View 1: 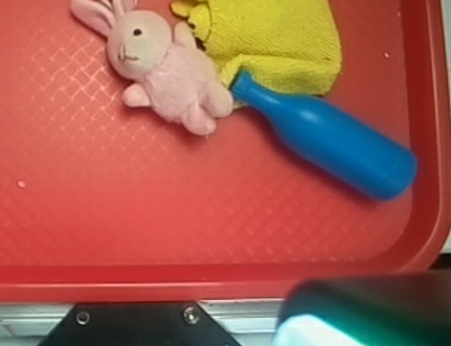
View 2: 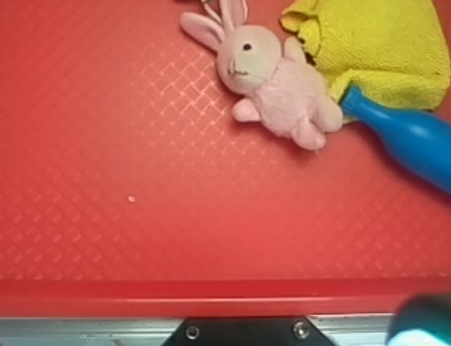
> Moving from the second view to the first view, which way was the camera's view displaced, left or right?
Right
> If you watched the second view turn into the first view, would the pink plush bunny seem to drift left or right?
Left
